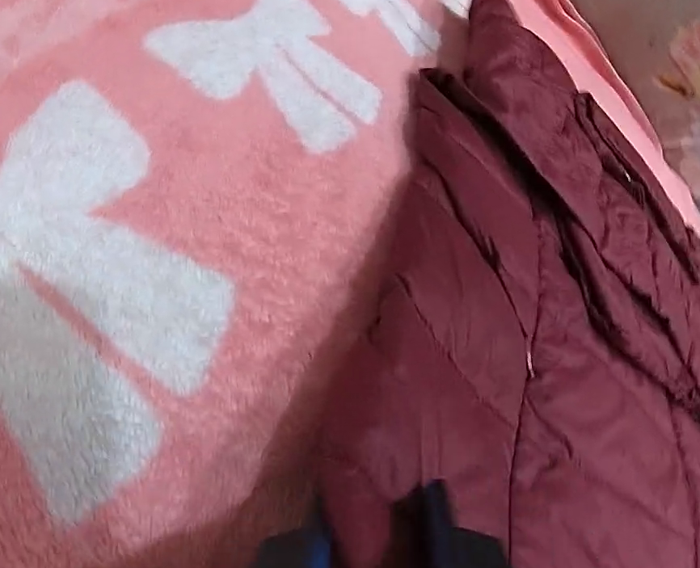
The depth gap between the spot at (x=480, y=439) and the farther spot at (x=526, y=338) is 4 centimetres.
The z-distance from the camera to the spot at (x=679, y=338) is 28 centimetres.
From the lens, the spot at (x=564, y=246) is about 25 centimetres away.
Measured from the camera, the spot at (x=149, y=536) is 9 centimetres away.
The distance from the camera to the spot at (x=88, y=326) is 11 centimetres.
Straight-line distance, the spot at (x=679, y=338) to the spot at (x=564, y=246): 12 centimetres.
